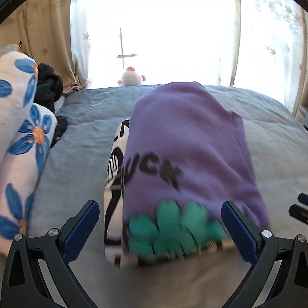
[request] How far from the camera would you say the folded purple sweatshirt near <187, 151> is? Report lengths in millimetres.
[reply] 173 millimetres
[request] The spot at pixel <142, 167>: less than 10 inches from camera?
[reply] yes
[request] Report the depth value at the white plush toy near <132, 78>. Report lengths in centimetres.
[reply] 89.5 centimetres
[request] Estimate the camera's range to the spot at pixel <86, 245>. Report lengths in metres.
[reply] 0.282 metres
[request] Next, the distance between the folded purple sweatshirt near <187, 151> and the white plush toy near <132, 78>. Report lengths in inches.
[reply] 35.6 inches
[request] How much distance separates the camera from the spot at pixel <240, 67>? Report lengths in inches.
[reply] 30.1 inches
